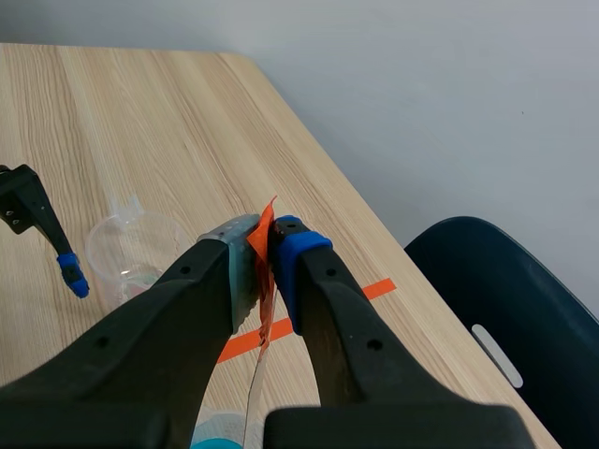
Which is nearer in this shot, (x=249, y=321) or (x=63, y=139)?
(x=249, y=321)

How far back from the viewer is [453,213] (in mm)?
1169

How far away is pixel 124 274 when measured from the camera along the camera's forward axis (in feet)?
1.405

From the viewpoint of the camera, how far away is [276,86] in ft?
3.008

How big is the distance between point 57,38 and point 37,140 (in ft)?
1.743

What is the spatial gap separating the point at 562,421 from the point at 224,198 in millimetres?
573

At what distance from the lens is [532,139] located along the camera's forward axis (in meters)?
0.952

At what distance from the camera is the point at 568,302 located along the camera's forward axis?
0.539 m

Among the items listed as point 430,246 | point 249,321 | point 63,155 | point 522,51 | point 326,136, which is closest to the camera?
point 249,321

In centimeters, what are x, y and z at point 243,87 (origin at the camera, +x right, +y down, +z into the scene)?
(-13.0, -28.7, 77.8)

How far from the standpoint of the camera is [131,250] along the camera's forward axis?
1.480 ft

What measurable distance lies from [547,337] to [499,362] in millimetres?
91

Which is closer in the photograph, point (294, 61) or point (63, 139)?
point (63, 139)

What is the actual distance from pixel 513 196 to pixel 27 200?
1.183 meters

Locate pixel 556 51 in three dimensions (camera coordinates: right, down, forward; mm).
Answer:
(548, -372, 787)

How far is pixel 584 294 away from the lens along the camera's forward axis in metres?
1.400

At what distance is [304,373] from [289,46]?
0.724m

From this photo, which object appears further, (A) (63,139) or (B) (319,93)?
(B) (319,93)

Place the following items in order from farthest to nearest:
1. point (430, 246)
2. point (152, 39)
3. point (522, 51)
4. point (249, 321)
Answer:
point (152, 39) → point (522, 51) → point (430, 246) → point (249, 321)

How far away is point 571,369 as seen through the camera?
51.0 centimetres

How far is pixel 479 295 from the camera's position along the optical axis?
1.938ft

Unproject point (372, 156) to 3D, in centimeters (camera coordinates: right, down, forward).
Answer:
(19.3, -18.7, 104.2)

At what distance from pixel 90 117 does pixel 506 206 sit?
1117mm
